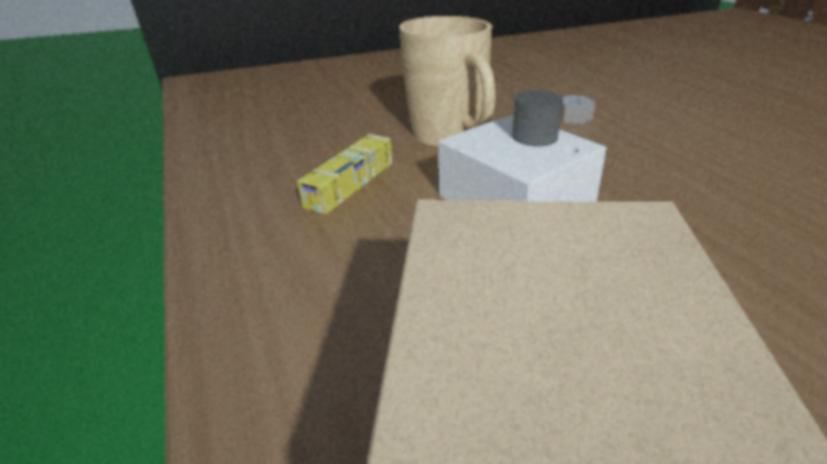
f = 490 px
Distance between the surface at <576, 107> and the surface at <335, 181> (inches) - 10.1 inches
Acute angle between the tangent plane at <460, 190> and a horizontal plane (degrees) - 90 deg
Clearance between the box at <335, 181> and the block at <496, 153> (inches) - 2.4 inches
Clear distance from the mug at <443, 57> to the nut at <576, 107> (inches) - 3.3 inches
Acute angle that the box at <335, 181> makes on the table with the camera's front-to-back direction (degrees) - 31 deg
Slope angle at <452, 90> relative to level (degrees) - 87 deg
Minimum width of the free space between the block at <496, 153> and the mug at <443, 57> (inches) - 0.7 inches
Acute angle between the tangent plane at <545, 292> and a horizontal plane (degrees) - 0 deg
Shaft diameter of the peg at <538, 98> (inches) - 1.3 inches
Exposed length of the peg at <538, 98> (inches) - 1.1 inches
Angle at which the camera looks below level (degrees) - 34 deg
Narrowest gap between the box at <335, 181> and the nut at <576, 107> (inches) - 7.3 inches
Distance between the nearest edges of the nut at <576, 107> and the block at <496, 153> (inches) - 4.4 inches
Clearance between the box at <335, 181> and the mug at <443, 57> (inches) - 1.8 inches
